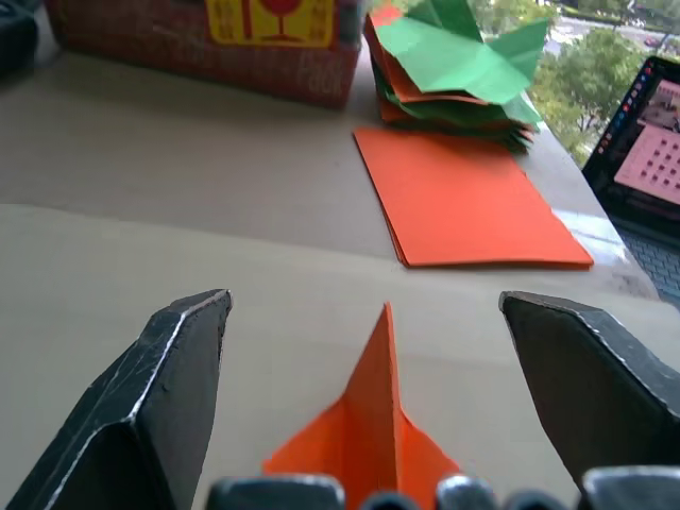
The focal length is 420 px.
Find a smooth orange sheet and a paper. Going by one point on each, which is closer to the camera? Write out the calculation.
Smooth orange sheet: pixel (465, 183), depth ~ 32.5 cm
Paper: pixel (436, 41), depth ~ 39.7 cm
Depths: 32.5 < 39.7
Closer: smooth orange sheet
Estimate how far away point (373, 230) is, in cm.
27.0
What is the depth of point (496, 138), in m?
0.396
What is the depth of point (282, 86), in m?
0.348
